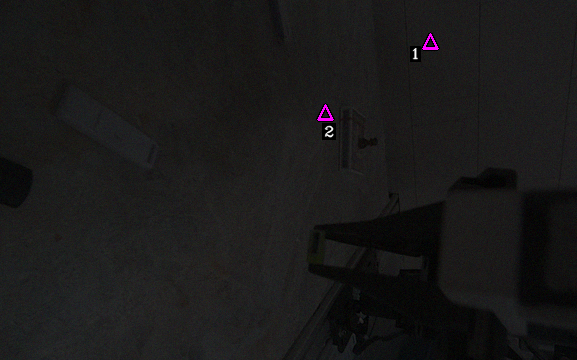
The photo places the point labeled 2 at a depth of 17 inches.
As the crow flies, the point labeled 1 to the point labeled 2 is 13 inches.
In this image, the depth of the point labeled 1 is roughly 25 inches.
